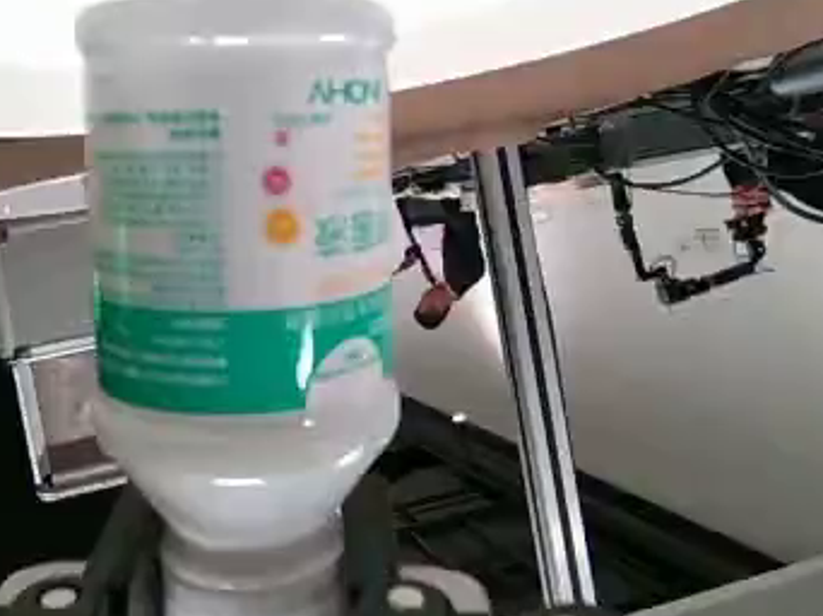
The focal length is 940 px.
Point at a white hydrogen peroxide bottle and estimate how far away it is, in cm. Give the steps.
Pixel: (239, 109)
Endpoints: (98, 348), (387, 338)
Apparent size = sqrt((387 - 98)**2 + (348 - 338)**2) = 289 px
Real size ~ 4.0 cm
Distance = focal length * real size / apparent size = 940 * 4.0 / 289 = 13.0 cm
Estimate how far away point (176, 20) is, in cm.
11.8
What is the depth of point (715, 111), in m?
0.67
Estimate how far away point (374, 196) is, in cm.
13.0
